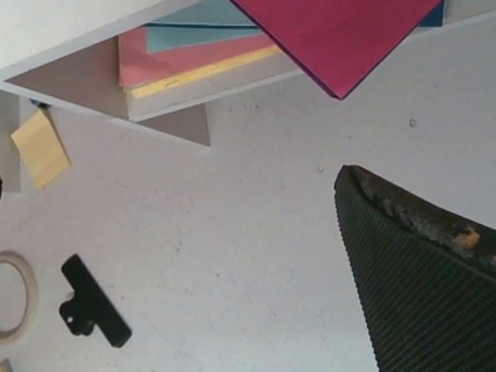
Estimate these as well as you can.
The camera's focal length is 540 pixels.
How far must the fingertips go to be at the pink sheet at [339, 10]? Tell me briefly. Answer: Close to 196 mm.
